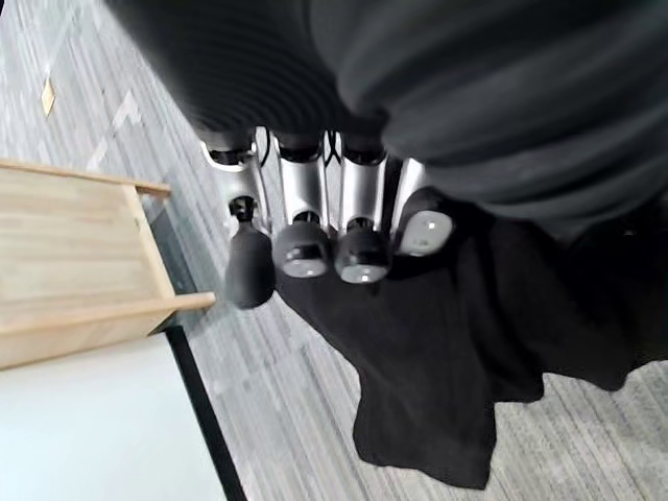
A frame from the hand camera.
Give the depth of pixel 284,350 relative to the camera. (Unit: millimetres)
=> 787 mm
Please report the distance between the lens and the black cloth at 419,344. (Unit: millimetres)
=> 138 mm
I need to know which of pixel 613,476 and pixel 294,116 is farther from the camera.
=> pixel 613,476
